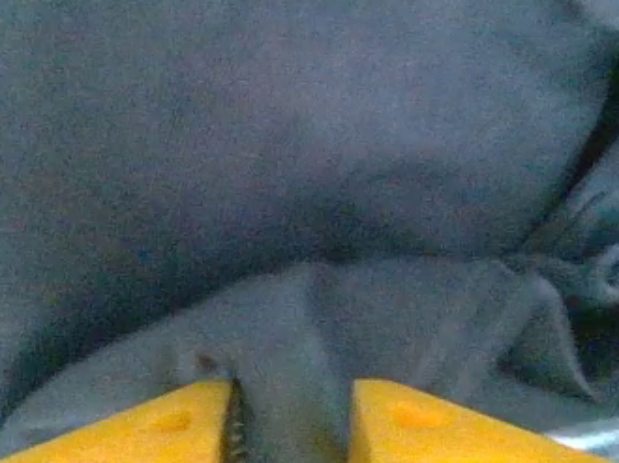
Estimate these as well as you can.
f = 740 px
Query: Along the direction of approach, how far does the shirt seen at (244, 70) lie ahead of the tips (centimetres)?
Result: 2.4
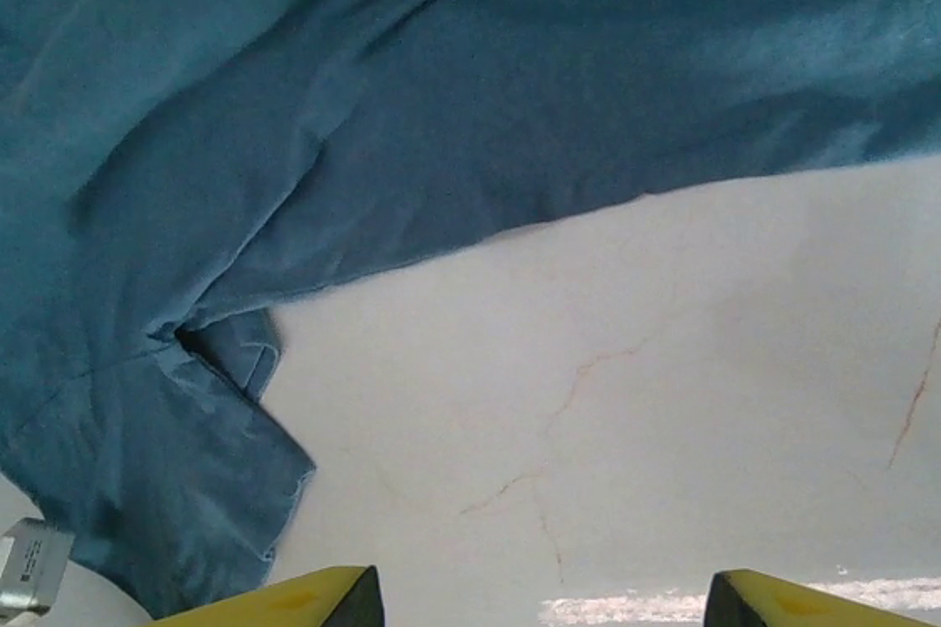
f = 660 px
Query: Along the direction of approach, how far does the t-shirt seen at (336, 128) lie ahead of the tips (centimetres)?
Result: 20.4
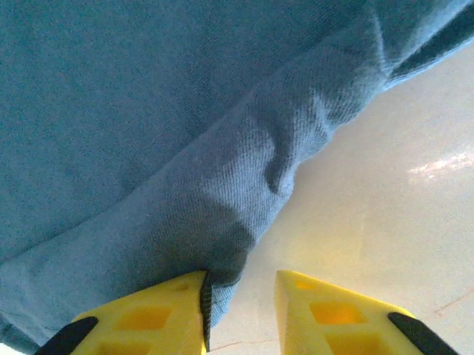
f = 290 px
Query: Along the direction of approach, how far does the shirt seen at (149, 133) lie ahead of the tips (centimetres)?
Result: 1.8
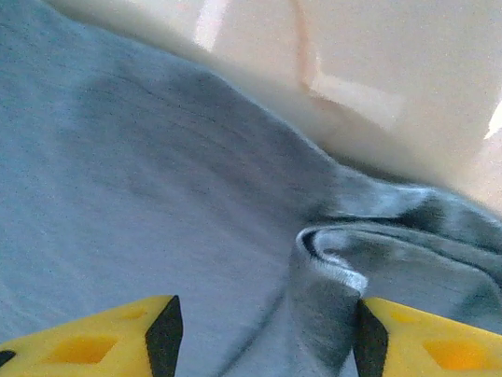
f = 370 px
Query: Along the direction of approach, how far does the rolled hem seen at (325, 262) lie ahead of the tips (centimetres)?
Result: 0.6
